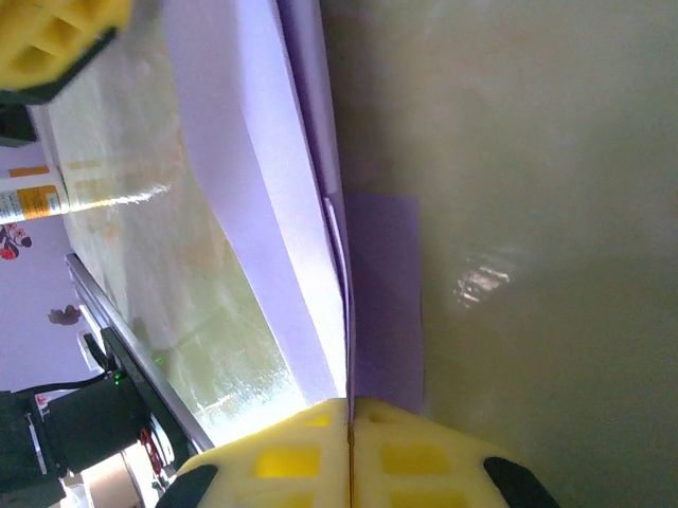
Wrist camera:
the paper near (x=265, y=180) z distance from camera (mm): 107
viewer distance to the point at (x=28, y=169) (mm): 391
closer one (the point at (x=172, y=143), the point at (x=349, y=272)): point at (x=349, y=272)
